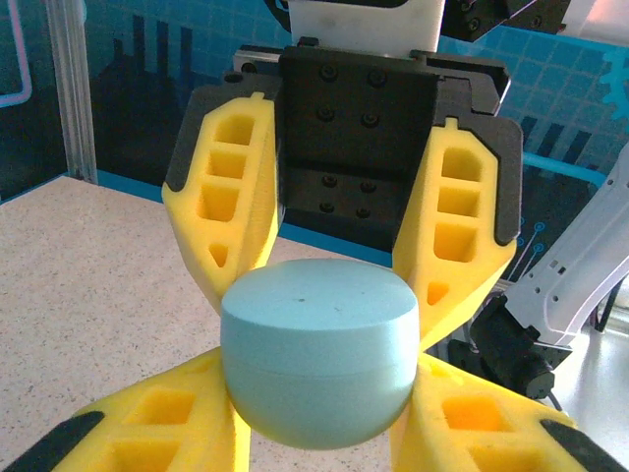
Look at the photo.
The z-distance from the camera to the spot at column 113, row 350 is 43.1 cm.
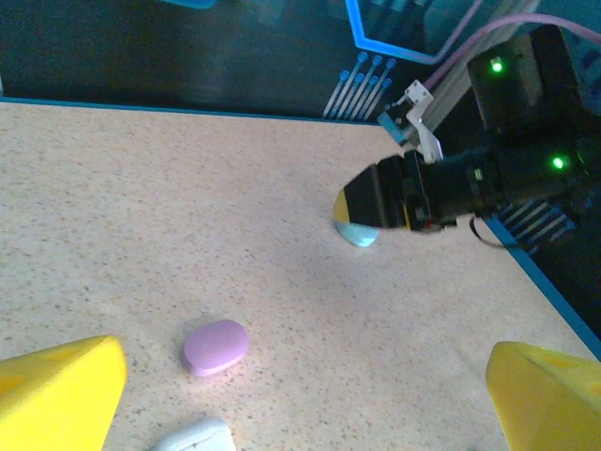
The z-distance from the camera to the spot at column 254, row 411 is 32.5 cm.
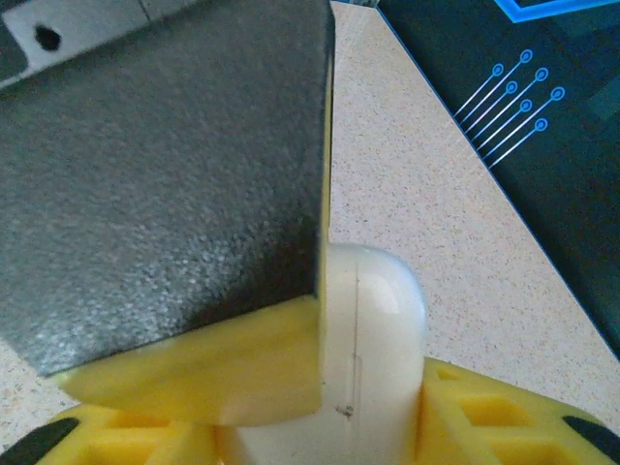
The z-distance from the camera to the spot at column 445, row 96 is 65.3 cm.
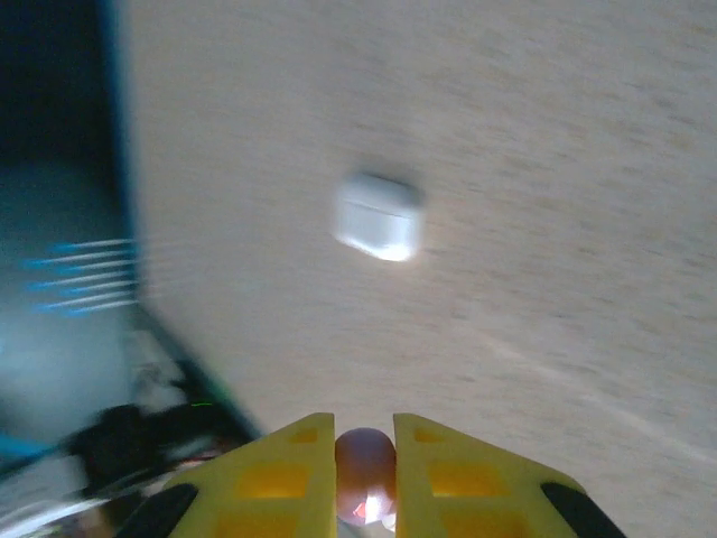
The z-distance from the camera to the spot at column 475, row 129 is 21.4 cm.
